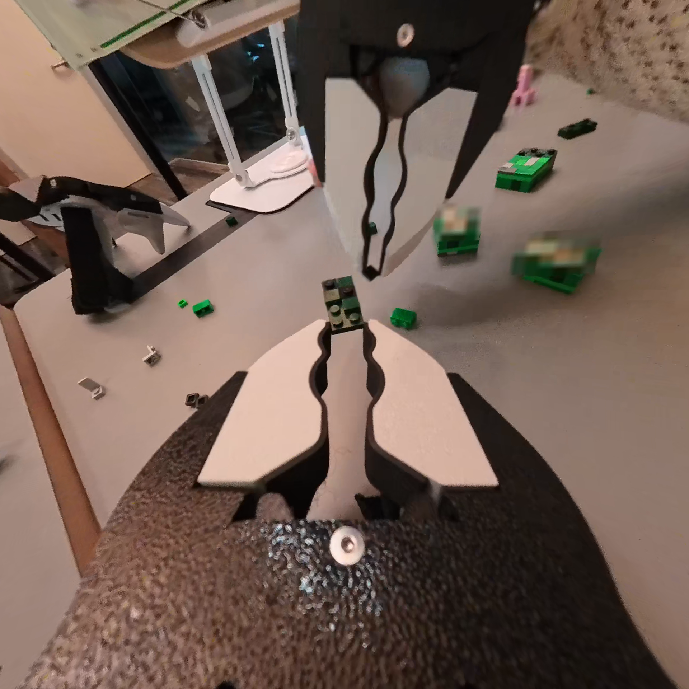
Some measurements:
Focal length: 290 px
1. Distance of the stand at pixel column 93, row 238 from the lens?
0.284 m
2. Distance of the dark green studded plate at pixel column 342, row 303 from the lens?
0.141 m
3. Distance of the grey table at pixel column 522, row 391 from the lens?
0.164 m
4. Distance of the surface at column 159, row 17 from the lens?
0.237 m
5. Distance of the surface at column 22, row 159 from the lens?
2.416 m
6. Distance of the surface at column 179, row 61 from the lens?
0.268 m
